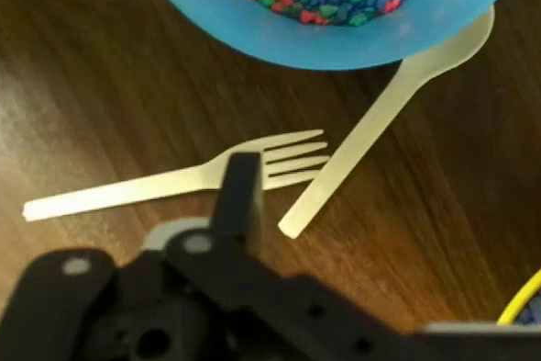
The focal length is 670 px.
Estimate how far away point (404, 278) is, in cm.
32.3
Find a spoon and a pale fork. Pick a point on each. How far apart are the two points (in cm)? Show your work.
Spoon: pixel (346, 158), depth ≈ 32.0 cm
Pale fork: pixel (289, 164), depth ≈ 32.3 cm
Difference in the image plane ≈ 2.7 cm
Depth difference = 32.3 − 32.0 = 0.3 cm
Distance = √(difference in the image plane² + depth difference²) = √(2.7² + 0.3²) = 2.7 cm
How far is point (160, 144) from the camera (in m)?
0.329
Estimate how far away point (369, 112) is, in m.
0.321
